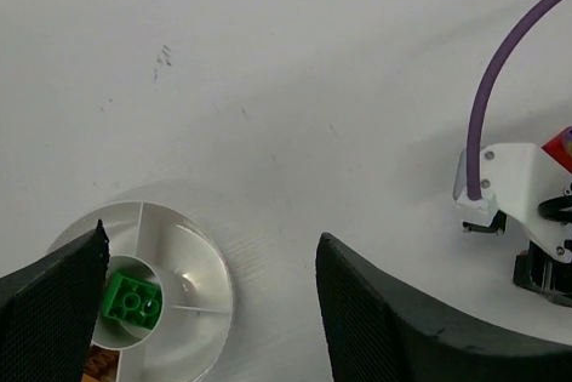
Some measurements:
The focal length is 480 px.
Between the orange brick at pixel x=96, y=365 and the image centre, which has the smaller pixel x-coordinate, the object or the centre?
[a] the object
[b] the centre
a
In the camera's view, shifting the gripper which way, right or left, would widen the sideways gap to the orange brick at pixel x=96, y=365?
[a] right
[b] left
a
